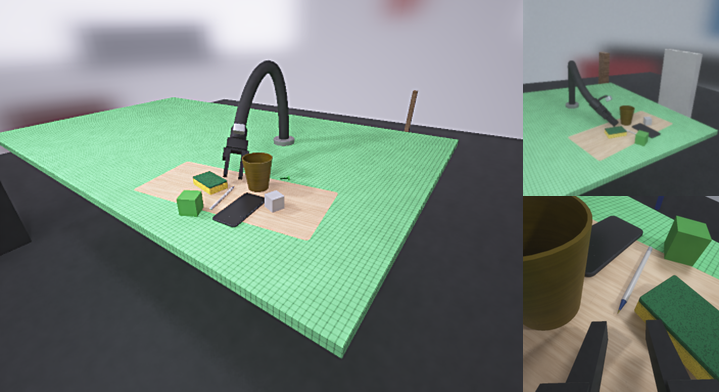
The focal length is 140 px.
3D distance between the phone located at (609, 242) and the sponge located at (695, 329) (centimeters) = 17.3
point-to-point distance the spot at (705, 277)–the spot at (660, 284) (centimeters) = 11.2
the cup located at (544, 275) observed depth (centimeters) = 7.4
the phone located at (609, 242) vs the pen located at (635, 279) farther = phone
